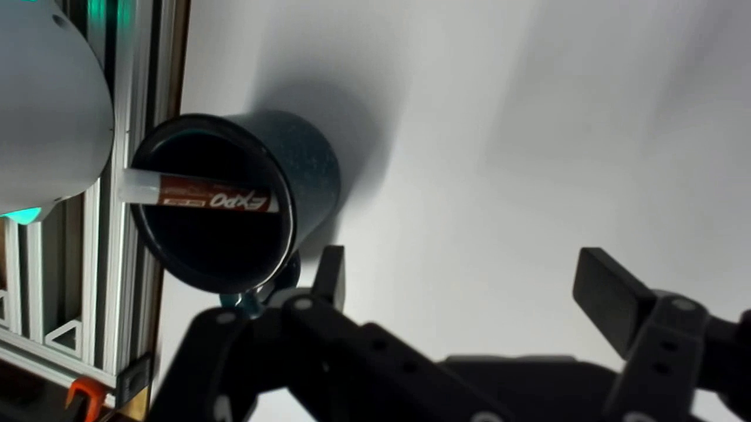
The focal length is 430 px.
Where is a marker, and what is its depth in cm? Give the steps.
Location: (217, 191)
Edge pixels: (197, 207), (201, 178)
Size in the image = sqrt((201 - 197)^2 + (207 - 178)^2) = 29 px
Actual size: about 1.7 cm
Depth = focal length * actual size / size in the image = 430 * 1.7 / 29 = 25.2 cm
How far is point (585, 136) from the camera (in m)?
0.27
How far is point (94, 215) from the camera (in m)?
0.32
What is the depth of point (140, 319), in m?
0.37
